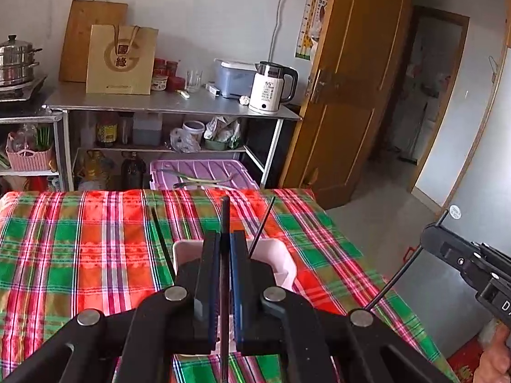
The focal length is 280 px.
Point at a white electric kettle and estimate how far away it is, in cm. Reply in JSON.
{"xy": [266, 96], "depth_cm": 127.1}
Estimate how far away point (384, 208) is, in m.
2.209
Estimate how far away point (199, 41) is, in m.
1.464
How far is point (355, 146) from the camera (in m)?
1.773
